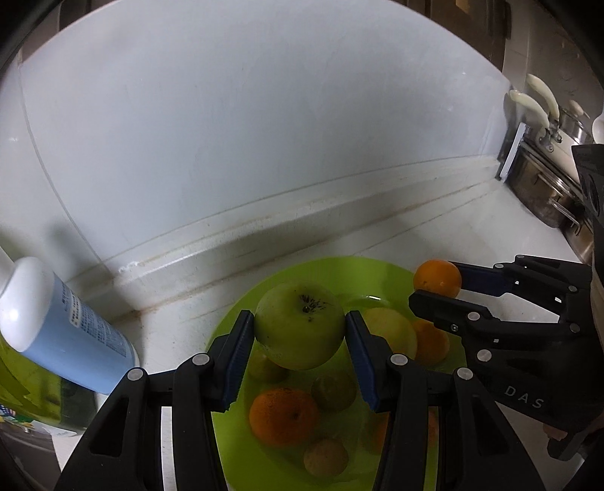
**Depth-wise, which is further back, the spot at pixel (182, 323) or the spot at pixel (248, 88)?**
That would be the spot at pixel (182, 323).

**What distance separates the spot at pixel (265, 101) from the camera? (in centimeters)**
The camera is 13.0 centimeters from the spot at pixel (265, 101).

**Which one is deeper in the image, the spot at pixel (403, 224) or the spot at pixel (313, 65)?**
The farther one is the spot at pixel (403, 224).

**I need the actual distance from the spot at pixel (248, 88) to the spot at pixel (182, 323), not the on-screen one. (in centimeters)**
About 19.4 centimeters apart.

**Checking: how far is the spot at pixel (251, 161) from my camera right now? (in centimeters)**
It's about 16.0 centimeters away.

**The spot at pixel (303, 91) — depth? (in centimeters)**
Roughly 13.5 centimeters.

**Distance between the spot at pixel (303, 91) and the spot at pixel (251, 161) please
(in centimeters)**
~6.6 centimeters

